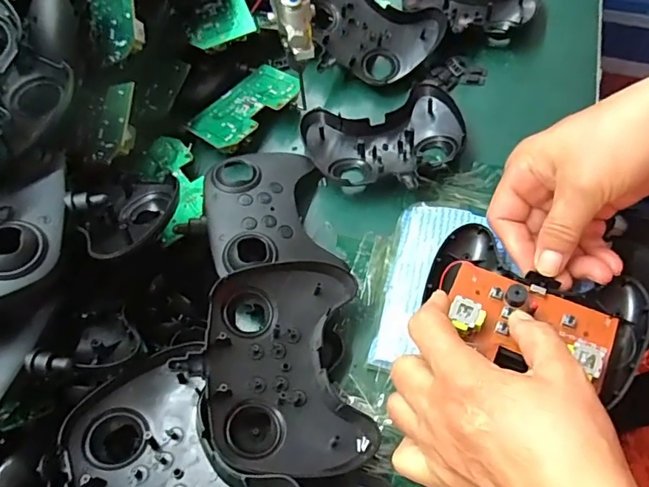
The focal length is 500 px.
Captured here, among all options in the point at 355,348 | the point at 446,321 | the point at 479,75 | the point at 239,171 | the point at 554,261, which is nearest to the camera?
the point at 446,321

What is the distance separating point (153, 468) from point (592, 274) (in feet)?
0.861

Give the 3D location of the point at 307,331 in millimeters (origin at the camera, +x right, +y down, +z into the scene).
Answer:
(-10, 54, 308)

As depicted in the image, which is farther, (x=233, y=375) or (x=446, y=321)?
(x=233, y=375)

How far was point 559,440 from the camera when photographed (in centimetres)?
20.0

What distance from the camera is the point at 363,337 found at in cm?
32.0

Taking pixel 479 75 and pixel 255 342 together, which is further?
pixel 479 75

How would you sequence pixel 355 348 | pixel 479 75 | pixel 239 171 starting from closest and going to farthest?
pixel 355 348
pixel 239 171
pixel 479 75

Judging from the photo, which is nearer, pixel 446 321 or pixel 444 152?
pixel 446 321

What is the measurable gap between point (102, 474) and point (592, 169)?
0.972ft

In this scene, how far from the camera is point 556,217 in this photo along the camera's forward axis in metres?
0.272

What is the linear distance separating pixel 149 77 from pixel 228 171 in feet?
0.404

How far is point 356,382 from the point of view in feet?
0.994

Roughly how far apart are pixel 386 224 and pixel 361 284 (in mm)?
51

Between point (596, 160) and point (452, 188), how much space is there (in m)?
0.124

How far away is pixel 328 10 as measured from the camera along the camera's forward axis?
1.460ft

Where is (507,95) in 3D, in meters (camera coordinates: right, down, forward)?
(0.155, -0.124, 0.418)

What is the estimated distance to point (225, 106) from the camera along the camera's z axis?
0.416 m

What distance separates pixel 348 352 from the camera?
1.031 feet

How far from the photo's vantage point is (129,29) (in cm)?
35.5

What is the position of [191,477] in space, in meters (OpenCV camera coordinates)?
(-0.068, 0.121, 0.257)

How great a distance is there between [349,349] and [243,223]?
10.7cm

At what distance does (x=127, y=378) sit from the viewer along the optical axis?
0.282 m
